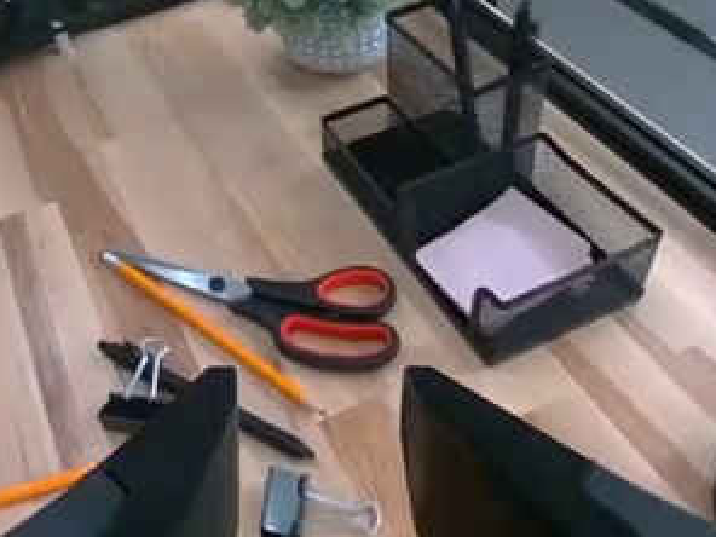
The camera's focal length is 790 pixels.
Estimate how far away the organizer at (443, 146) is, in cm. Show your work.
Physical size ≈ 21.8 cm
Edges: (389, 27), (573, 328)
Size in the image = √((573 - 389)² + (328 - 27)²) = 353 px
Distance from the camera = focal length · physical size / size in the image = 790 · 21.8 / 353 = 48.8 cm
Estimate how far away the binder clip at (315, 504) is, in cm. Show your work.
Physical size ≈ 5.3 cm
Edges: (264, 504), (376, 504)
Size in the image = 376 - 264 = 112 px
Distance from the camera = focal length · physical size / size in the image = 790 · 5.3 / 112 = 37.4 cm
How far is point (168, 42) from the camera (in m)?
0.69
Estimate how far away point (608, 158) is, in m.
0.52
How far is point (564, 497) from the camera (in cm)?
6.8
